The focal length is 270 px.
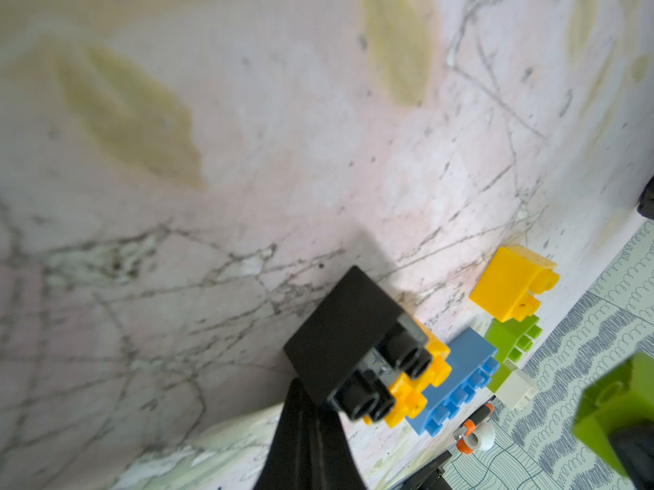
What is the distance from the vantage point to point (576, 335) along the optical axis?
66.3 cm

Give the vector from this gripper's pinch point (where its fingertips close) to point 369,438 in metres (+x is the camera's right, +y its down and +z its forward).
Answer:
(0.034, 0.070, 0.089)

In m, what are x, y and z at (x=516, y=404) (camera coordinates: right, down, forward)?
(0.193, 0.152, 0.300)

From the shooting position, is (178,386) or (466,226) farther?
(466,226)

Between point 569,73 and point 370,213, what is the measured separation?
92 millimetres

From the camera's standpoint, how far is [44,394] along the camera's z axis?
0.04 meters

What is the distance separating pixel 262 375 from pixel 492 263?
0.13 m

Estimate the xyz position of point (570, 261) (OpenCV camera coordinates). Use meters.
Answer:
(0.249, 0.016, 0.302)

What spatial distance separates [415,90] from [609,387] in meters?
0.14

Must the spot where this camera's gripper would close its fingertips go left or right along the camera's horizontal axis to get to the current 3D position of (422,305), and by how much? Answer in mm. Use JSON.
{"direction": "right", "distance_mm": 49}

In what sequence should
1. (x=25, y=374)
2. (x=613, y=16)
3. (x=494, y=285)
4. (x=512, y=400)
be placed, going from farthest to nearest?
(x=512, y=400) → (x=494, y=285) → (x=613, y=16) → (x=25, y=374)

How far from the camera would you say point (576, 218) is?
0.22 metres

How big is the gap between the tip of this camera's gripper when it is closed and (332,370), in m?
0.03

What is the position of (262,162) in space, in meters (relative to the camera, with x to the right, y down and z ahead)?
(-0.012, -0.014, 0.049)

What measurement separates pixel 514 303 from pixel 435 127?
0.12m

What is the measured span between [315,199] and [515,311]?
0.493ft

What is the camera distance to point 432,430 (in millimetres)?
165

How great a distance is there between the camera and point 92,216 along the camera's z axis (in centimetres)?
3.7

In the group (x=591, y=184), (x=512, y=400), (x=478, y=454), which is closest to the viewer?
(x=591, y=184)

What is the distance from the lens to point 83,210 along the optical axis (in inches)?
1.42

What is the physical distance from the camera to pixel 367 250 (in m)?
0.08

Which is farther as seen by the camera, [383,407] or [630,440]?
[630,440]

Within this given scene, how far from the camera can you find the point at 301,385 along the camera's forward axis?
8.8cm

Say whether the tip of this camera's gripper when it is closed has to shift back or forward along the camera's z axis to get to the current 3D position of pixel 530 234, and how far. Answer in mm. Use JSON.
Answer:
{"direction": "forward", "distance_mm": 74}

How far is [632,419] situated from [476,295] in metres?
0.07

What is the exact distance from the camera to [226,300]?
5.9 cm
